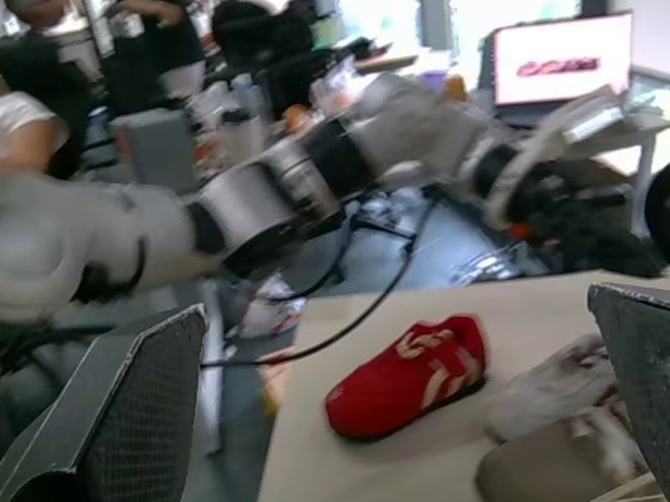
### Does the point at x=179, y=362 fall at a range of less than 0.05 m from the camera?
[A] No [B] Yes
[A] No

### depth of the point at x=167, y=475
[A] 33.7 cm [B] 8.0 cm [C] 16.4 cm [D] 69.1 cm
[B] 8.0 cm

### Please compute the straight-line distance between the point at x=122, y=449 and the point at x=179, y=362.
2.3 cm

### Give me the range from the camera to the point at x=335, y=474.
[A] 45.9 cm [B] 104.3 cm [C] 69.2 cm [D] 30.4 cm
[A] 45.9 cm

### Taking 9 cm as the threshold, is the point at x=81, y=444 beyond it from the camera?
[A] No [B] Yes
[A] No

